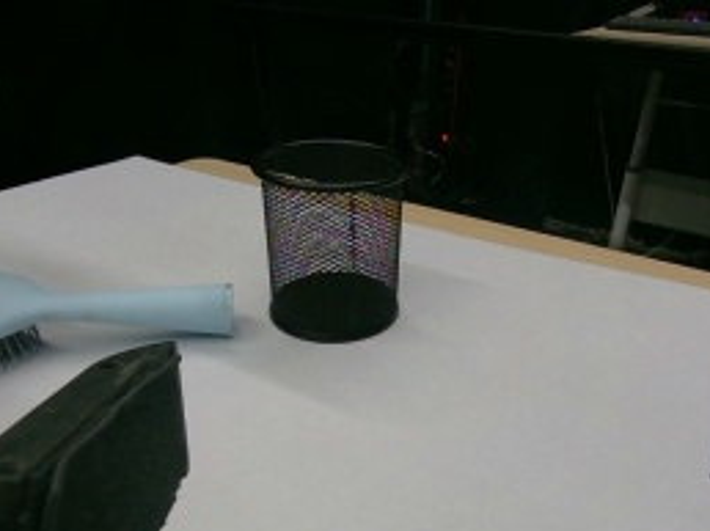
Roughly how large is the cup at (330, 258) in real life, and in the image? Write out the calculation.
Real span ≈ 12.4 cm
Opposite edges: (330, 141), (330, 339)
Span in pixels = 339 - 141 = 198 px
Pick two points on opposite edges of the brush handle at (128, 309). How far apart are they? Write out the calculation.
Real span ≈ 9.7 cm
Opposite edges: (45, 309), (232, 309)
Span in pixels = 232 - 45 = 187 px
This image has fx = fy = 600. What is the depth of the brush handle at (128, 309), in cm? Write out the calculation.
Depth = focal length · real span / span in pixels = 600 · 9.7 / 187 = 31.1 cm
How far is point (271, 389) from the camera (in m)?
0.317
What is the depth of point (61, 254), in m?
0.446
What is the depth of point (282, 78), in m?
1.644
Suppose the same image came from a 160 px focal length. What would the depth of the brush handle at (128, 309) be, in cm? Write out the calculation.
Depth = focal length · real span / span in pixels = 160 · 9.7 / 187 = 8.3 cm
